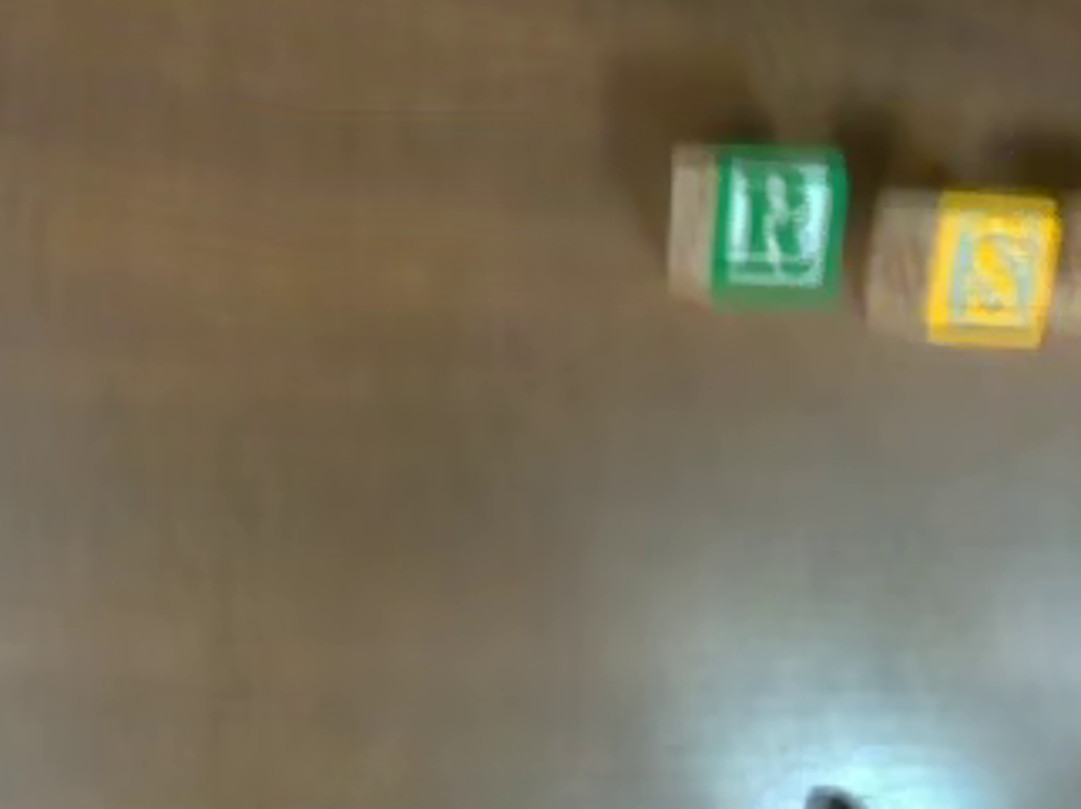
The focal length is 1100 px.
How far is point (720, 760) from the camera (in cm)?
31.9
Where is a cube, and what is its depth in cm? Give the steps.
Position in the image: (757, 193)
Edges: (673, 226), (844, 226)
Size in the image = 844 - 673 = 171 px
Real size ≈ 4.1 cm
Depth = focal length * real size / size in the image = 1100 * 4.1 / 171 = 26.4 cm
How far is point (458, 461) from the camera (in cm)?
28.1
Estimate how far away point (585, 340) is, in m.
0.279
